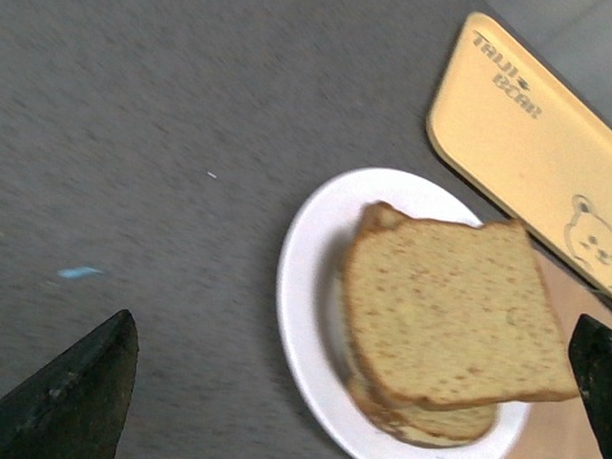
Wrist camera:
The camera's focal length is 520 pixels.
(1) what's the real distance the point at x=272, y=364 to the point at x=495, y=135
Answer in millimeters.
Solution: 333 mm
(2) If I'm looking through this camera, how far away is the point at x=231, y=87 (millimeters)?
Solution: 362 mm
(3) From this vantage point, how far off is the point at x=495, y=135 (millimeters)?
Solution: 501 mm
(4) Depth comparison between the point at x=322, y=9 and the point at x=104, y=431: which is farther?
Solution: the point at x=322, y=9
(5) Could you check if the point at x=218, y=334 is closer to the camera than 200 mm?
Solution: no
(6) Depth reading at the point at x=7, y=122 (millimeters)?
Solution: 273 mm
